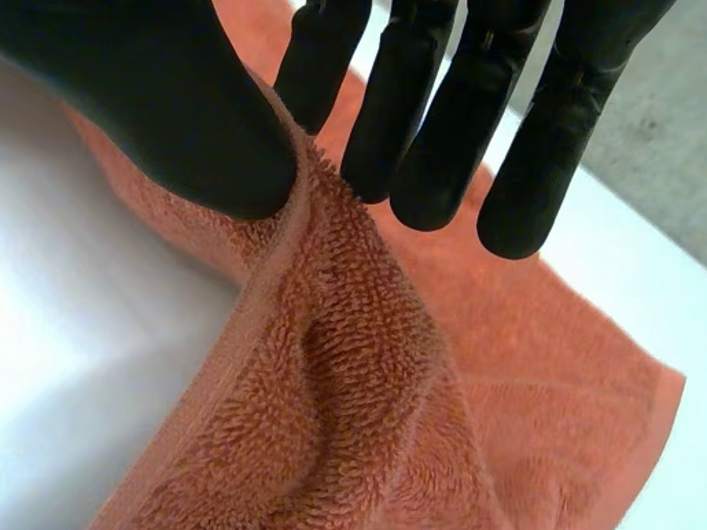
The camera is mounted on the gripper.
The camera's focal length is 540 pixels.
nearest pick (pixel (x=651, y=499), pixel (x=669, y=84)): pixel (x=651, y=499)
nearest pick (pixel (x=610, y=298), pixel (x=643, y=188)): pixel (x=610, y=298)
nearest pick (pixel (x=670, y=199), pixel (x=567, y=267)): pixel (x=567, y=267)
sensor-to-pixel (x=625, y=304) distance (cm): 49
pixel (x=669, y=84) to pixel (x=670, y=199) dist (cm): 12
